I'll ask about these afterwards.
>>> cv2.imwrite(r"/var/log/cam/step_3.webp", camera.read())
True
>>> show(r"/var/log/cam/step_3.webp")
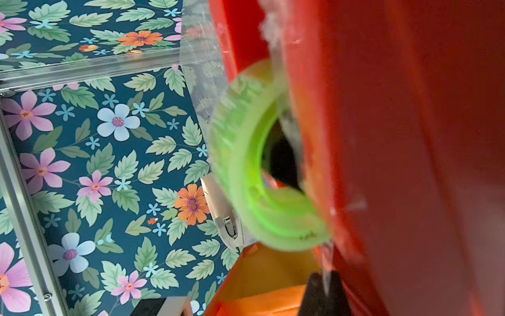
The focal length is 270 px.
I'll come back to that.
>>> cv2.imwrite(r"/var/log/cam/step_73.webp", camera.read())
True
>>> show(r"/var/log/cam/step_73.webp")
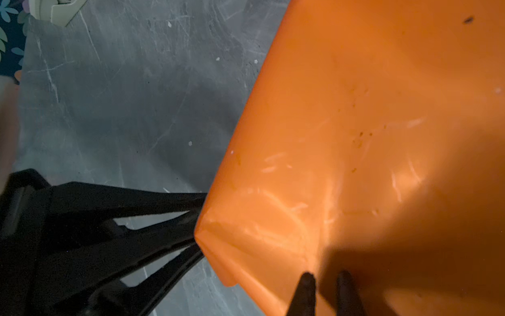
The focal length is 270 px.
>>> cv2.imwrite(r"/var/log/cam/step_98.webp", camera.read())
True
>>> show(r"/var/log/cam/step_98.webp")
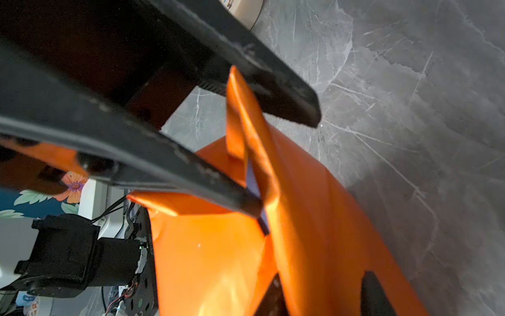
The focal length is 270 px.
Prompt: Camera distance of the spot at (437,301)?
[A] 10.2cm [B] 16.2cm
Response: B

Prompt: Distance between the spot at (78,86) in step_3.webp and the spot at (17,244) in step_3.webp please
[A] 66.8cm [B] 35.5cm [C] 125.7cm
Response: B

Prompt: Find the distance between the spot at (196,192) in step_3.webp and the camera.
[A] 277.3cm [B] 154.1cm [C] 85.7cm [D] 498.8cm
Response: C

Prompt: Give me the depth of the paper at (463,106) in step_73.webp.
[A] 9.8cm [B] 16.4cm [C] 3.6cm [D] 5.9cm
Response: D

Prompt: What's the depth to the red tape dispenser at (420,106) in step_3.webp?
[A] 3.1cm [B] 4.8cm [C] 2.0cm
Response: B

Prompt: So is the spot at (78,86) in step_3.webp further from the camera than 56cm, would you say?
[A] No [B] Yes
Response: B

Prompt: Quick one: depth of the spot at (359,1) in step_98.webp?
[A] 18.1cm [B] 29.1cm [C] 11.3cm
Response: B

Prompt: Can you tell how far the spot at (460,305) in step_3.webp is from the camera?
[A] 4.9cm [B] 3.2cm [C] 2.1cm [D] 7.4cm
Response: D

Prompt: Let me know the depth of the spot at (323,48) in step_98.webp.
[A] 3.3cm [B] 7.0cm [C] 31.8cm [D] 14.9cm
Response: C

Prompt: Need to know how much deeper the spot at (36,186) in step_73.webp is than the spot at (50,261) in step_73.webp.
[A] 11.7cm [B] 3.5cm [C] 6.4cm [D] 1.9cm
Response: B

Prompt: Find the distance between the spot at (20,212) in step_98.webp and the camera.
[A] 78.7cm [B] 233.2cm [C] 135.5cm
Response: A

